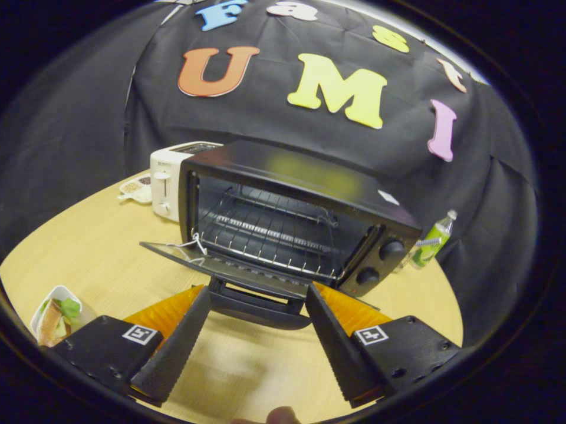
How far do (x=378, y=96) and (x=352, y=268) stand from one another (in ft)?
2.313

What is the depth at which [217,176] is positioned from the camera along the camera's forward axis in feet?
0.686

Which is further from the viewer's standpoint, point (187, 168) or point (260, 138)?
point (260, 138)

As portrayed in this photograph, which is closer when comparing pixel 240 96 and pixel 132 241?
pixel 132 241

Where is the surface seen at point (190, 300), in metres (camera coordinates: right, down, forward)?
(-0.061, 0.070, 0.104)

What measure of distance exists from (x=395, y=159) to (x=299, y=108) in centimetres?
41.9

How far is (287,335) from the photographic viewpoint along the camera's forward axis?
0.719ft

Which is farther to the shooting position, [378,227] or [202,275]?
[202,275]

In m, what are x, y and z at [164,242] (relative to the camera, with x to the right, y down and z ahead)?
(-0.233, 0.071, 0.321)

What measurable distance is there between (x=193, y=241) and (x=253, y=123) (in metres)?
0.503

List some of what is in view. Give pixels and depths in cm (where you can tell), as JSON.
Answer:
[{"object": "black cloth wall", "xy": [72, 135]}, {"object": "light wooden desk", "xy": [102, 259], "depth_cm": 21.1}, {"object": "small white tray", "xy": [61, 293]}]

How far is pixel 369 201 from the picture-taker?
0.769ft

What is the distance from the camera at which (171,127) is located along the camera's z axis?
1.839 feet

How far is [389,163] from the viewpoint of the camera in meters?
0.626

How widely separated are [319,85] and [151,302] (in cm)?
81.2

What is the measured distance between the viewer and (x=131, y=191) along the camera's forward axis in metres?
0.409

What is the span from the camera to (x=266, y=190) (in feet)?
0.690

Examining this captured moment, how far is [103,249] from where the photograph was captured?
0.228 meters
